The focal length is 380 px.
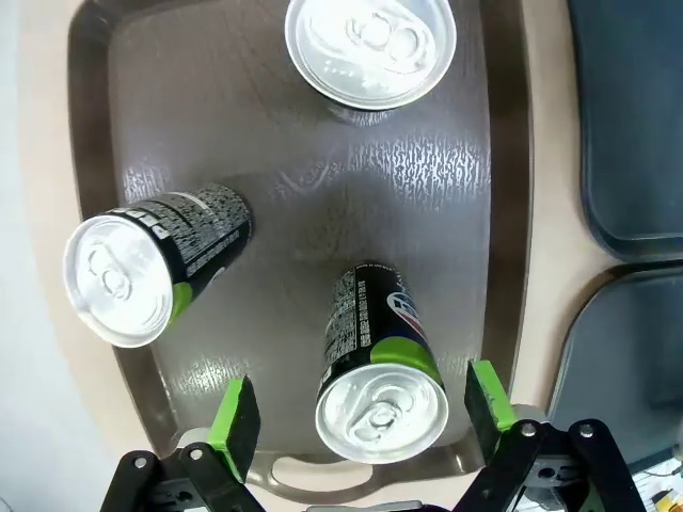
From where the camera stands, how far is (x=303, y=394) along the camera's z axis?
28.2cm

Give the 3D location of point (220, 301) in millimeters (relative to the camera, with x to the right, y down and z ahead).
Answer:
(-89, 18, 257)

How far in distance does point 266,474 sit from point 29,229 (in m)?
0.289

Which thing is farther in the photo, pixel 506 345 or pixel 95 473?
pixel 95 473

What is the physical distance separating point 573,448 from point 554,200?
7.72 inches

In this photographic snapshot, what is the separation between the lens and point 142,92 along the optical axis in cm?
20.6

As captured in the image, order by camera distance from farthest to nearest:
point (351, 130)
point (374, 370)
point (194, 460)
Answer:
point (351, 130) → point (374, 370) → point (194, 460)

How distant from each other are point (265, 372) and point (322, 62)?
0.228 metres

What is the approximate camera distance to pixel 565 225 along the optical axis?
239 millimetres

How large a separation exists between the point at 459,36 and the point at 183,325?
0.271 m

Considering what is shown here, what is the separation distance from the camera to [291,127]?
21.7 centimetres

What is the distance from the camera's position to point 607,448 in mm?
77

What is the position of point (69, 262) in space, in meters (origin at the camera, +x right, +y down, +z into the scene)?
(-0.108, -0.005, 0.122)

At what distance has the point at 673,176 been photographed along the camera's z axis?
8.69 inches

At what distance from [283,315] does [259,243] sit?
2.05 inches

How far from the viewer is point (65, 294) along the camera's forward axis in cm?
25.8

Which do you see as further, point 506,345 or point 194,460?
point 506,345

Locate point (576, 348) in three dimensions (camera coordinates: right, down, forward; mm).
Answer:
(184, 58, 271)

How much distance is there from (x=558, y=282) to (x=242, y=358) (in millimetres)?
239

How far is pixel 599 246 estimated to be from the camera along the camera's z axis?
244 millimetres

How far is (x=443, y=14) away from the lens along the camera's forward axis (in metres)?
0.096

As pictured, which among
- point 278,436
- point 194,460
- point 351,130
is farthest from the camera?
point 278,436

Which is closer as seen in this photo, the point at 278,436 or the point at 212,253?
the point at 212,253
